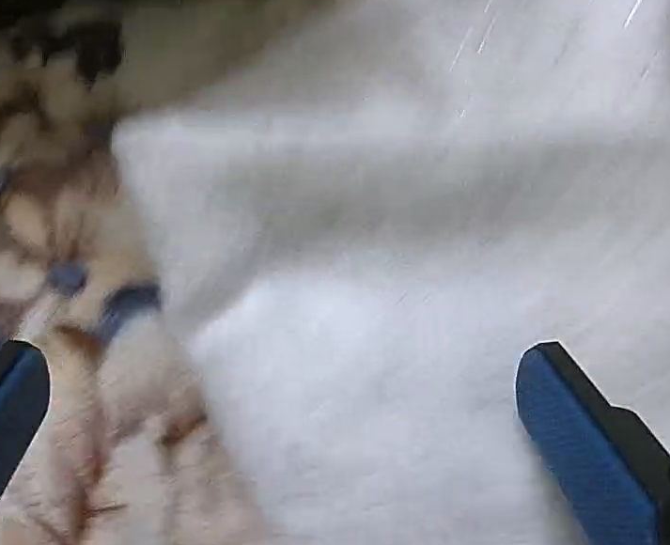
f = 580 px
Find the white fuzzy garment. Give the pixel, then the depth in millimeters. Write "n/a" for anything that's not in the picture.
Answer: (508, 216), 161 millimetres
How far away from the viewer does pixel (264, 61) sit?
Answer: approximately 185 millimetres
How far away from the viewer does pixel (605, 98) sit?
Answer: approximately 158 millimetres
